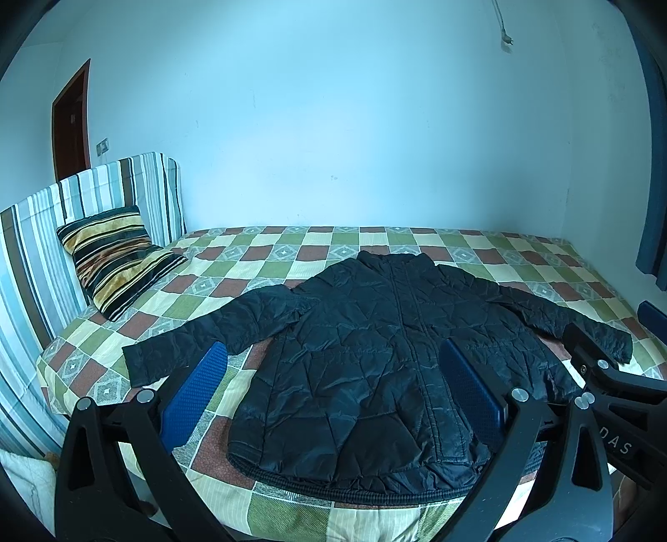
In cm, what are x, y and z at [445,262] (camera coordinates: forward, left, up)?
(72.1, -33.3, 2.3)

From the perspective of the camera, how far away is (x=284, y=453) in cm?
24.3

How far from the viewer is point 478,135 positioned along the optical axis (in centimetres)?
77.9

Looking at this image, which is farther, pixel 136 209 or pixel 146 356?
pixel 136 209

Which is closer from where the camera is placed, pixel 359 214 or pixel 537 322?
pixel 537 322

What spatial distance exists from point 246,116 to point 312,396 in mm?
1030

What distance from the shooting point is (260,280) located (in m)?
0.690

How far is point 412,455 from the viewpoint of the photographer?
225 mm

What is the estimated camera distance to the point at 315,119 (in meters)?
0.858

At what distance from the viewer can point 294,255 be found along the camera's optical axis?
805 mm

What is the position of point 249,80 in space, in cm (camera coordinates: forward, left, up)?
(80.0, 34.9, 77.4)

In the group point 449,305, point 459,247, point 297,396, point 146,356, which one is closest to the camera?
point 297,396

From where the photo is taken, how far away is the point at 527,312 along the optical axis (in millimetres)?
445

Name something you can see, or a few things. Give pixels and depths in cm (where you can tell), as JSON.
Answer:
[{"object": "black quilted jacket", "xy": [375, 346], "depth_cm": 41.5}, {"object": "checkered bed", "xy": [292, 246], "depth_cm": 86.9}, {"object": "striped pillow", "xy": [117, 259], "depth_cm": 60.9}, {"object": "brown door", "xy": [71, 121]}, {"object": "striped headboard", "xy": [38, 259]}]

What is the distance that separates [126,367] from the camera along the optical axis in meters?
0.370

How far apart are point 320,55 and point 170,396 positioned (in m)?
1.085

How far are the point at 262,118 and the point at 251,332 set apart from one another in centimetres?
84.2

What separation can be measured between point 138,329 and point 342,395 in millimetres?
524
